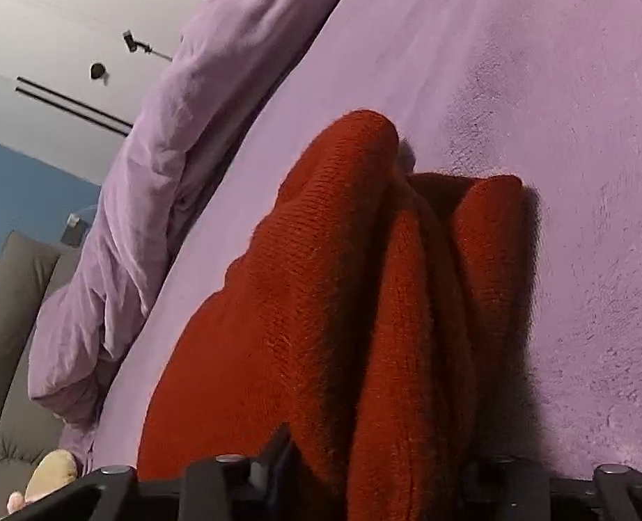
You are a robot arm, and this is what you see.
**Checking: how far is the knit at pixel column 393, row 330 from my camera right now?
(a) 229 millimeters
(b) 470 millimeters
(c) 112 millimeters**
(c) 112 millimeters

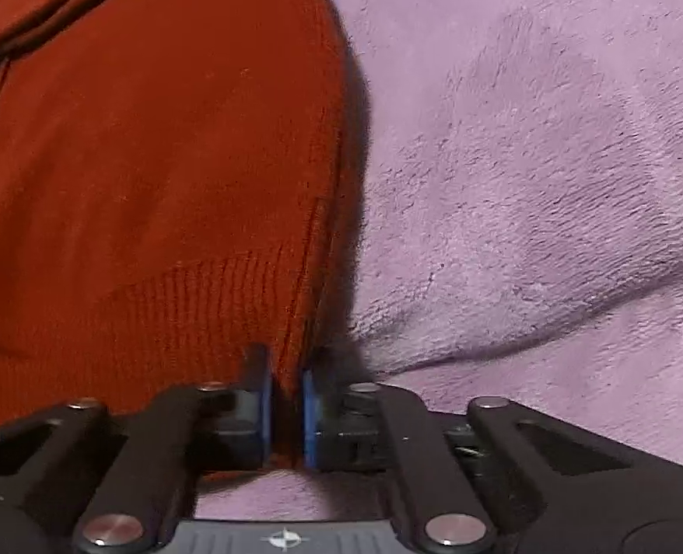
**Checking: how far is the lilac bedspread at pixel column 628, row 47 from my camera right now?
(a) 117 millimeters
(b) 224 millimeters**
(a) 117 millimeters

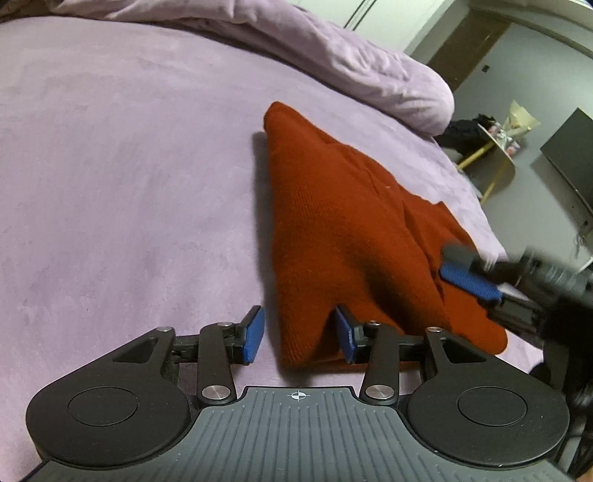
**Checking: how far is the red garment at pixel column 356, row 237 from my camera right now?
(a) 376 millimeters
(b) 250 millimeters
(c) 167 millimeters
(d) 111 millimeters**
(c) 167 millimeters

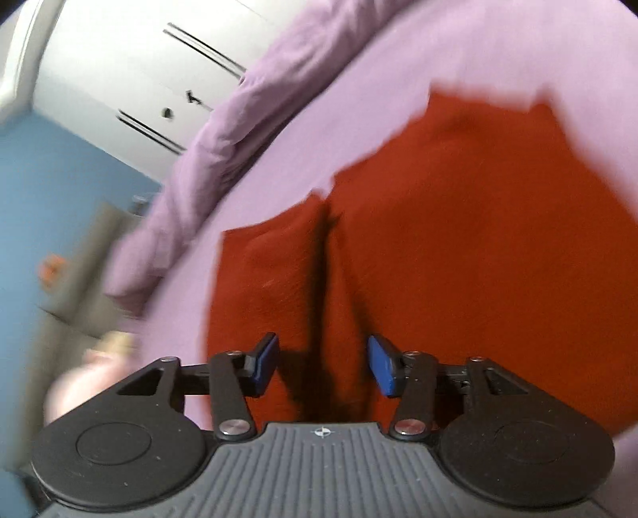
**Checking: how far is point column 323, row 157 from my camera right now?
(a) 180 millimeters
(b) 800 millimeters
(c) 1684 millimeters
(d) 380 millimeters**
(d) 380 millimeters

